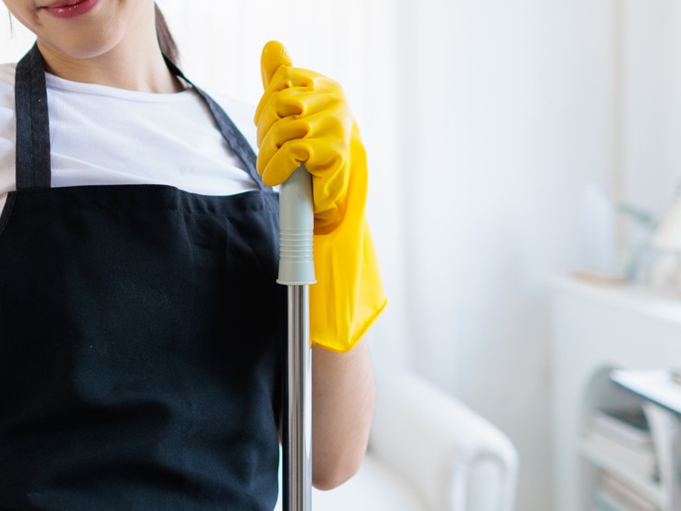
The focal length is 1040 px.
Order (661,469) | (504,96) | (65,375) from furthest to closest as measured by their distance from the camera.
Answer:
(504,96), (661,469), (65,375)

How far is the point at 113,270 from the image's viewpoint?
86 centimetres

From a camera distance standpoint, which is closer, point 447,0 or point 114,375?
point 114,375

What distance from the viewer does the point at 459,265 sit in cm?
314

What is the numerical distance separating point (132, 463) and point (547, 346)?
251 centimetres

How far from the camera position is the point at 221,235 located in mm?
934

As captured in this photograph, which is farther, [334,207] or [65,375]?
[334,207]

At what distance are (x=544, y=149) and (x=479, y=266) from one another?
39 cm

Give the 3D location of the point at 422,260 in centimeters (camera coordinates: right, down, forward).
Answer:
(23, 1, 306)

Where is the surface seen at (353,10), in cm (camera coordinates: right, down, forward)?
(3, -68, 288)

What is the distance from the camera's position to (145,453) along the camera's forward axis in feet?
2.77

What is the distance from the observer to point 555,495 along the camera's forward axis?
10.5 ft

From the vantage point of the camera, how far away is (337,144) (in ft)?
3.09

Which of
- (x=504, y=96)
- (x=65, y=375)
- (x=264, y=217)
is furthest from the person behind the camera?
(x=504, y=96)

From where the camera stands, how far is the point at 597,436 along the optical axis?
289 cm

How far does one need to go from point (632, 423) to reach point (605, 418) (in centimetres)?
7

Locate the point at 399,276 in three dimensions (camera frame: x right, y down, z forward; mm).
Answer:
(159, 54, 3000)

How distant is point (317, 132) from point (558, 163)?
2.31m

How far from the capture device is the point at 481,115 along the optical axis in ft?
10.2

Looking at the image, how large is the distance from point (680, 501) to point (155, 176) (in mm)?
1474

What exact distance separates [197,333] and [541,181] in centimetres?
238

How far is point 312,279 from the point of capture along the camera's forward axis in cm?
88

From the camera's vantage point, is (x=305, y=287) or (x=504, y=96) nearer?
(x=305, y=287)
